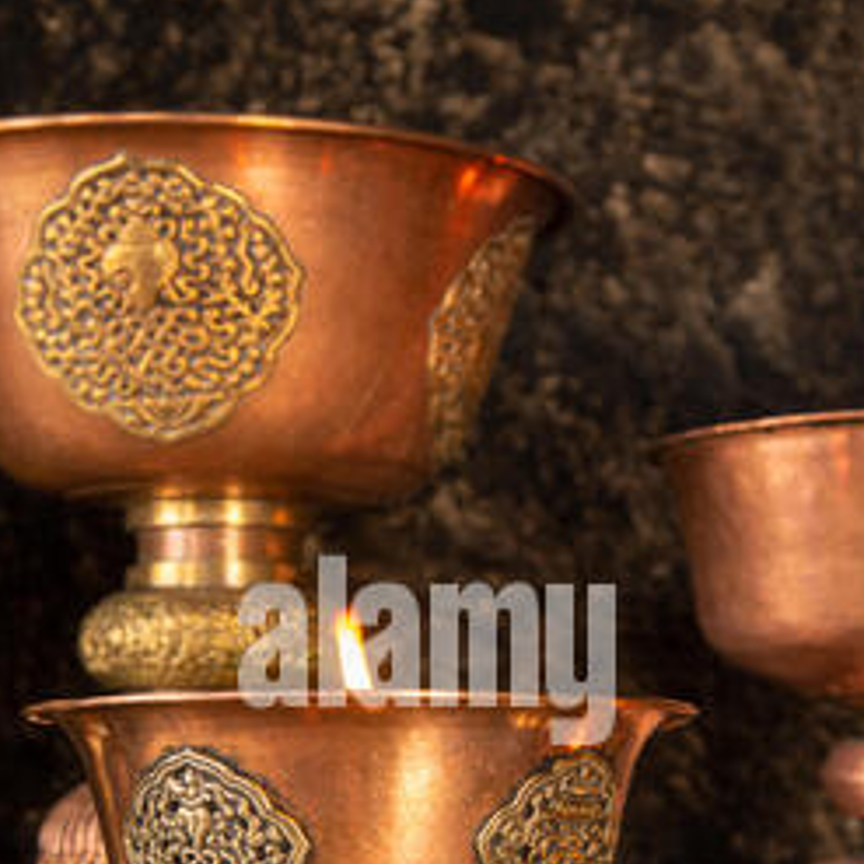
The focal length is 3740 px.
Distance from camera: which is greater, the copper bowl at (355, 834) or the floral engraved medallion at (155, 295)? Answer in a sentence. The floral engraved medallion is further away.
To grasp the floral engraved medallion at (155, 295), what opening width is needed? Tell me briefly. Something like 0.095 m.
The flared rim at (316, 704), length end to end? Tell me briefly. 0.203 m end to end.
